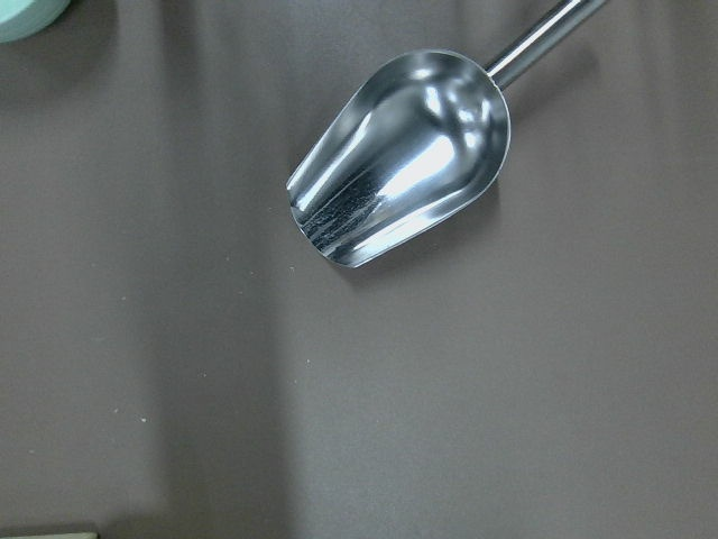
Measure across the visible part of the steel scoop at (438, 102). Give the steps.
Actual size ≈ 9.1 cm
Opposite edges: (394, 59), (502, 166)
Size in the image = √((502 − 394)² + (166 − 59)²) = 152 px
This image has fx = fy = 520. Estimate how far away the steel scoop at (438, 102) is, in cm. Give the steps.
Distance from the camera = focal length × actual size ÷ size in the image = 520 × 9.1 ÷ 152 = 31.1 cm
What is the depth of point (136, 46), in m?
0.349
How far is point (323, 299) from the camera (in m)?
0.351
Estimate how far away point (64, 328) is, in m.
0.351
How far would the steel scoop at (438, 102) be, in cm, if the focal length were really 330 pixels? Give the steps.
Distance from the camera = focal length × actual size ÷ size in the image = 330 × 9.1 ÷ 152 = 19.8 cm
